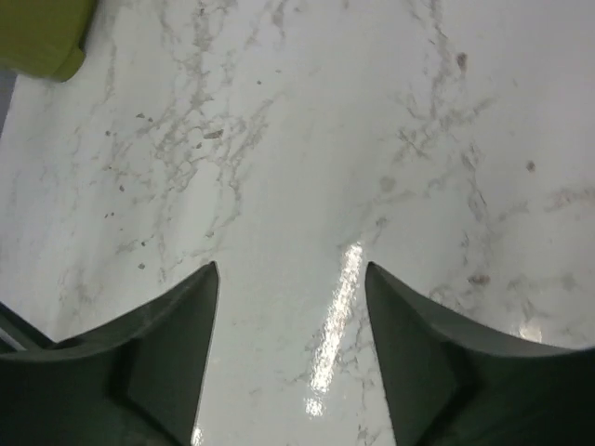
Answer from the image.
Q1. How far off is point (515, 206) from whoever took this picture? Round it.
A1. 24 centimeters

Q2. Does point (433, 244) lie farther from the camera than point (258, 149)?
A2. No

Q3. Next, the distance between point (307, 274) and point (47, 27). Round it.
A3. 47 centimeters

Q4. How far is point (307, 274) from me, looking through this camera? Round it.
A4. 31 centimeters

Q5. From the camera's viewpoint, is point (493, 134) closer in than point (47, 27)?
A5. Yes

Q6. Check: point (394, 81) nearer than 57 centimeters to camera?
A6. Yes

